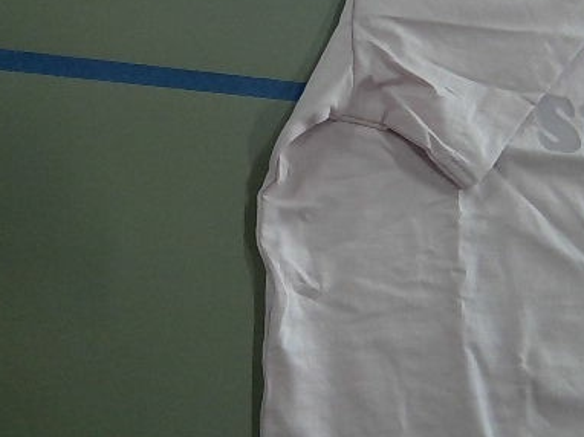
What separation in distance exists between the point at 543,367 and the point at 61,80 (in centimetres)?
26.2

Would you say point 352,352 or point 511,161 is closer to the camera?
point 352,352

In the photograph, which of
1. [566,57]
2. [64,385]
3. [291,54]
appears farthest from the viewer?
[566,57]

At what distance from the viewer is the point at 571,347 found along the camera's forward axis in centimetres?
35.0

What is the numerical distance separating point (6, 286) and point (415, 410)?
0.604 ft

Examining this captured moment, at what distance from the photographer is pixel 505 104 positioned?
0.367 metres

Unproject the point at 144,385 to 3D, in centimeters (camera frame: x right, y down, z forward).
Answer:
(-6.1, 6.9, 30.3)

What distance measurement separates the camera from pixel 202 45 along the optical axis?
338 mm

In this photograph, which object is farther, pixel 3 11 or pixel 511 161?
pixel 511 161

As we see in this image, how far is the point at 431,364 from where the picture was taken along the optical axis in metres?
0.332

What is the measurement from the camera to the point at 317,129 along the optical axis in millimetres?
341

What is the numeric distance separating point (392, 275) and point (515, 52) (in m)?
0.144

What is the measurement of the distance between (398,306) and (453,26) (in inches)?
5.98

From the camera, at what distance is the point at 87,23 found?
0.327 meters

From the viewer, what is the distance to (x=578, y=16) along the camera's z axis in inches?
15.45

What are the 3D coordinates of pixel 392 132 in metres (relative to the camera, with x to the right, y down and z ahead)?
(0.050, -0.043, 0.349)

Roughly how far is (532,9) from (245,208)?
0.655 feet

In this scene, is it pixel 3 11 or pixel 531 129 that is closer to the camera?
pixel 3 11

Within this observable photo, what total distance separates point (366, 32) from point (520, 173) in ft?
0.351

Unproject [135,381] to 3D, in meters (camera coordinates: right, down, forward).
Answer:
(-0.065, 0.067, 0.302)

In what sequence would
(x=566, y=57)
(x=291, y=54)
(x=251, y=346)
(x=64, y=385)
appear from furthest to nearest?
(x=566, y=57) > (x=291, y=54) > (x=251, y=346) > (x=64, y=385)

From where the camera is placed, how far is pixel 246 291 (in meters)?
0.320

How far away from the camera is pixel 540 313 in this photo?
1.147 ft
